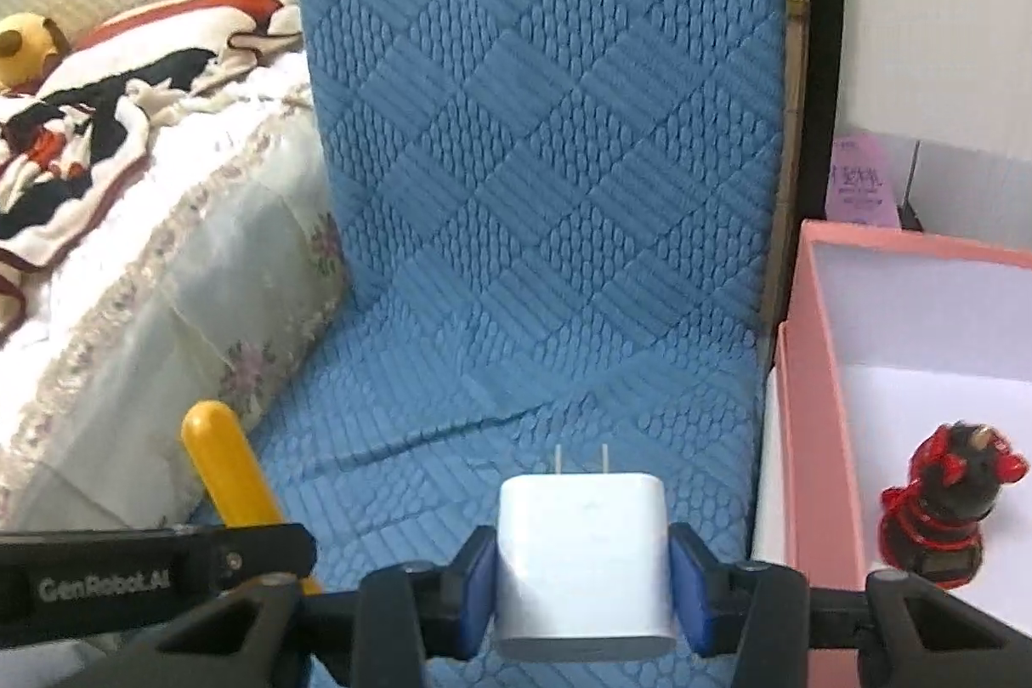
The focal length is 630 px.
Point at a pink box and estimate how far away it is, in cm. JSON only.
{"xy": [901, 336], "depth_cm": 41.7}
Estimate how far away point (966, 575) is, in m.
0.307
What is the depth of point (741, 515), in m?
0.398
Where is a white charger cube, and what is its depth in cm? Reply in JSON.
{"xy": [580, 539], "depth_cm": 12.0}
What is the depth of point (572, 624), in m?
0.111
